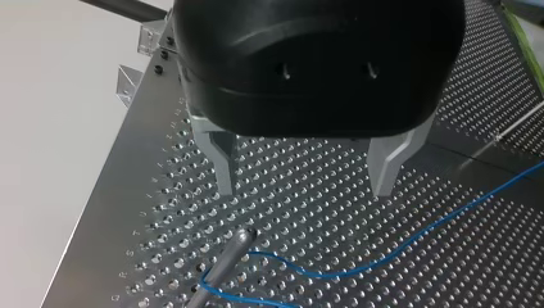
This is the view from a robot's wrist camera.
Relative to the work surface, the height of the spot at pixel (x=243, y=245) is 150 millimeters.
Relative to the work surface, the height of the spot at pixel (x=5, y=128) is 0 millimeters.
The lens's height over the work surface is 347 millimeters.
